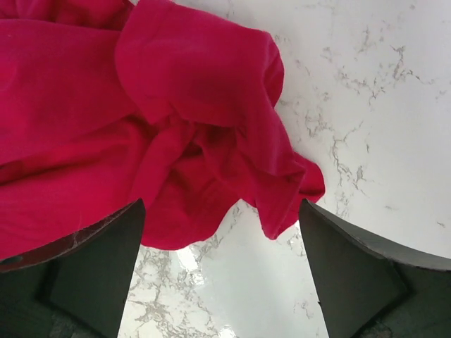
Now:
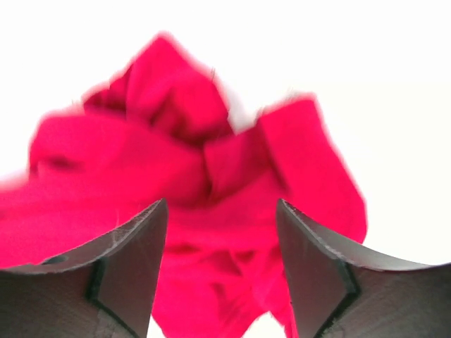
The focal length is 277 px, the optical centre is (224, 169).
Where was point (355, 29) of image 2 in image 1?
out of view
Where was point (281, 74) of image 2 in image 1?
out of view
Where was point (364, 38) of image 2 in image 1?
out of view
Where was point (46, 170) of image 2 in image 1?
out of view
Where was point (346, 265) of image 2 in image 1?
on the gripper
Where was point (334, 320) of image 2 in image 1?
on the gripper
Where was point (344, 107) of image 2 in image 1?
out of view
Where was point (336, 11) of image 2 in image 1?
out of view
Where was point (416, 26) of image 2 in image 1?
out of view
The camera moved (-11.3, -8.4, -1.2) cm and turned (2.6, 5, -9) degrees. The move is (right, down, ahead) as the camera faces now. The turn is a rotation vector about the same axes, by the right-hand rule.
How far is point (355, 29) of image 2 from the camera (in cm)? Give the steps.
Match in image 1: out of view, so can't triangulate
Depth: about 21.6 cm
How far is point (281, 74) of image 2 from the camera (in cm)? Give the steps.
Match in image 1: out of view, so can't triangulate
Depth: about 22.0 cm
